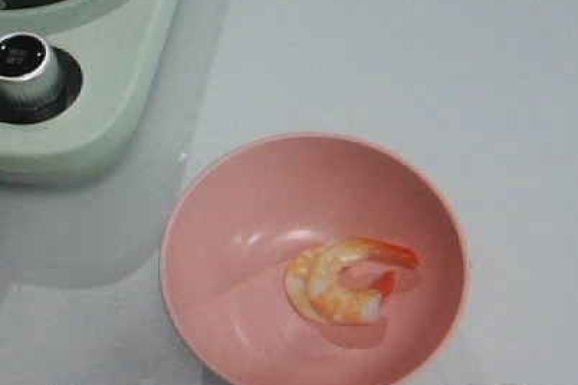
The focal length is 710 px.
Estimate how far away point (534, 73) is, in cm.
43.3
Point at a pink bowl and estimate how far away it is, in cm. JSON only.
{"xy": [286, 193], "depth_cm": 35.3}
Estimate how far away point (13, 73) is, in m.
0.331
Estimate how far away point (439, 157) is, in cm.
40.4
